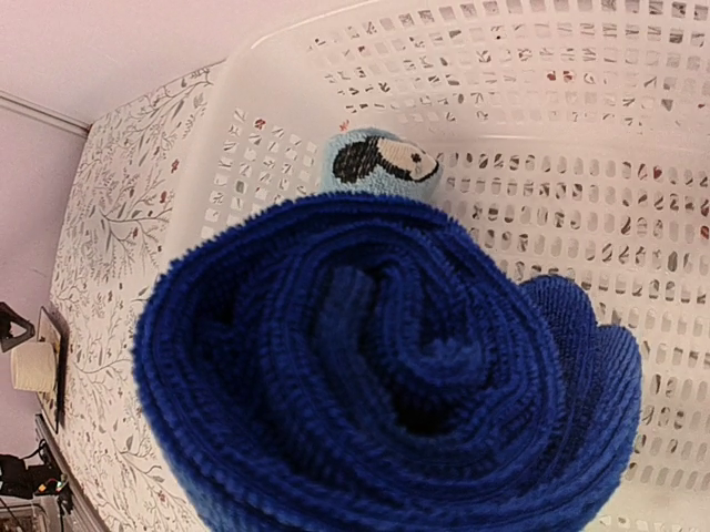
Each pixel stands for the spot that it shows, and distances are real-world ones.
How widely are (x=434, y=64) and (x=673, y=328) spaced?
0.188 metres

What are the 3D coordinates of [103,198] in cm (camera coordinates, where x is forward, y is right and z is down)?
(52.8, -42.3, -10.7)

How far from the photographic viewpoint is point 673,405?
0.456 ft

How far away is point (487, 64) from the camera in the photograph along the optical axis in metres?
0.166

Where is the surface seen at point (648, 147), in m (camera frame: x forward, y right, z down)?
(0.164, 0.166, -0.066)

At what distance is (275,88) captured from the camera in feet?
0.679

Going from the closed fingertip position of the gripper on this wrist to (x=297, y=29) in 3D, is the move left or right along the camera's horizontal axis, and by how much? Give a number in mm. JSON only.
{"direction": "left", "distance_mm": 34}

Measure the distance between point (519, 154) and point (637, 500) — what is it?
0.211 m

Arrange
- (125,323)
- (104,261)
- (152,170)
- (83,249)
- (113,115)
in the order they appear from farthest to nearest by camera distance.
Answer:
(113,115) > (83,249) > (104,261) > (152,170) > (125,323)

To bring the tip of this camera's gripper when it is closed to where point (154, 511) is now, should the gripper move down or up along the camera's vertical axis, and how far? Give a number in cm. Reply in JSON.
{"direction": "down", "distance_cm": 24.5}

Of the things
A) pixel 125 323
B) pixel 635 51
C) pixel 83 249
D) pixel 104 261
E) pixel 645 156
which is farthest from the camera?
pixel 83 249

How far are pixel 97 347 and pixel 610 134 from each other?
0.634 metres

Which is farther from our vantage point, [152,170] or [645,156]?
[152,170]

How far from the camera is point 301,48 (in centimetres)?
19.1

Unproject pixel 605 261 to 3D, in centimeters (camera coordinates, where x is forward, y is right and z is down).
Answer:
(17.1, 13.2, -0.1)

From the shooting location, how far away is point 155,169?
0.435 meters

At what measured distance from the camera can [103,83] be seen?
0.492 metres

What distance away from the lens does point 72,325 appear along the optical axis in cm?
53.6

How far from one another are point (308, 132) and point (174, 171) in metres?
0.257

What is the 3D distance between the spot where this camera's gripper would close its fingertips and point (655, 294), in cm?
17.0

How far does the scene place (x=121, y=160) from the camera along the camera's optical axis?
516 mm

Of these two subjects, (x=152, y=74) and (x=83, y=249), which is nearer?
(x=152, y=74)

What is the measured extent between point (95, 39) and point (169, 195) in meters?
0.257

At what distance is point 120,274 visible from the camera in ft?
1.453

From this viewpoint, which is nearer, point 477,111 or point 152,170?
point 477,111

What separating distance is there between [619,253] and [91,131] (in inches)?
37.22

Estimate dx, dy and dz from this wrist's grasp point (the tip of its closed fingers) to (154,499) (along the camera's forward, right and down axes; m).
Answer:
(0.248, -0.239, 0.226)
